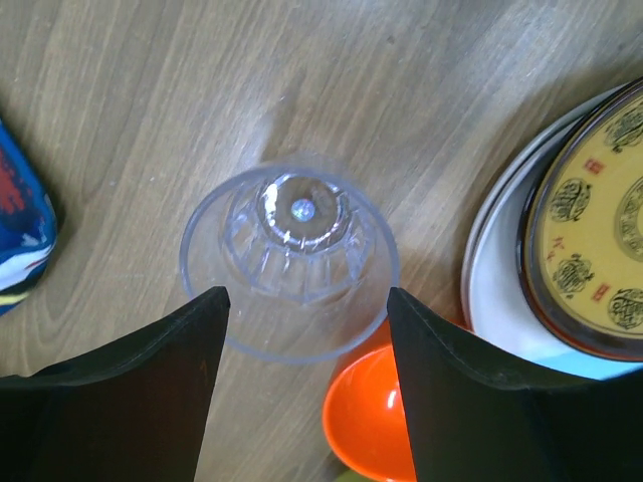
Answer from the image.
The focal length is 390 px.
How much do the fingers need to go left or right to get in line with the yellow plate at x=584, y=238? Approximately 14.1 centimeters to the right.
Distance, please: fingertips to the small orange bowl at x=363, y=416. Around 13.6 centimeters, I'd say.
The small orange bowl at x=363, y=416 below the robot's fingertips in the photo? Yes.
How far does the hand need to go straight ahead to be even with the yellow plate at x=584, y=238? Roughly 5.1 centimeters ahead of the tips.
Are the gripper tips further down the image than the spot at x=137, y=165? Yes.
